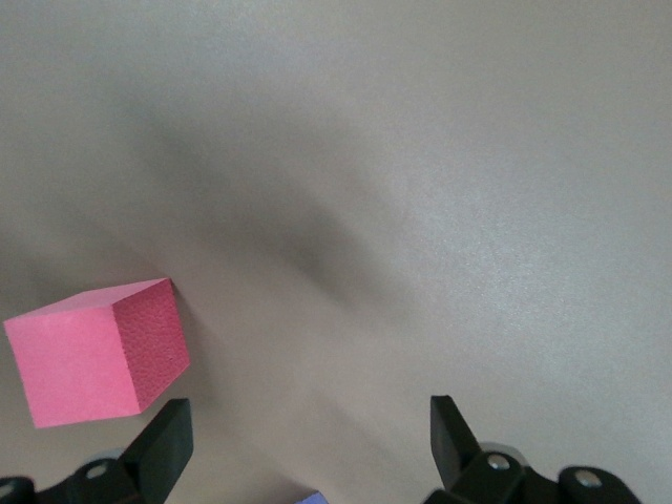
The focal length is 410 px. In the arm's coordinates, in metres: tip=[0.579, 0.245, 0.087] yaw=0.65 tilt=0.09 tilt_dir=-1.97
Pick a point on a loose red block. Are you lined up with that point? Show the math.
Loose red block: at (95, 352)
Spot straight below the gripper: (330, 327)
Error right in the picture ≈ -0.113 m
Error up in the picture ≈ 0.005 m, after correcting for the viewing angle (in raw pixels, the point is below the landing spot)
Picture right, in the arm's axes = (cos(yaw), sin(yaw)) = (cos(0.65), sin(0.65)) = (0.796, 0.605)
Picture up, in the arm's axes = (-sin(yaw), cos(yaw)) = (-0.605, 0.796)
Move = error right × picture right + error up × picture up = -0.113 × (0.796, 0.605) + 0.005 × (-0.605, 0.796) = (-0.093, -0.064) m
Goal = tip + move = (0.579, 0.245) + (-0.093, -0.064) = (0.486, 0.181) m
Length of the move = √((-0.093)² + (-0.064)²) = 0.113 m
Lined up (within 0.02 m)? 0.113 ≥ 0.02, so no
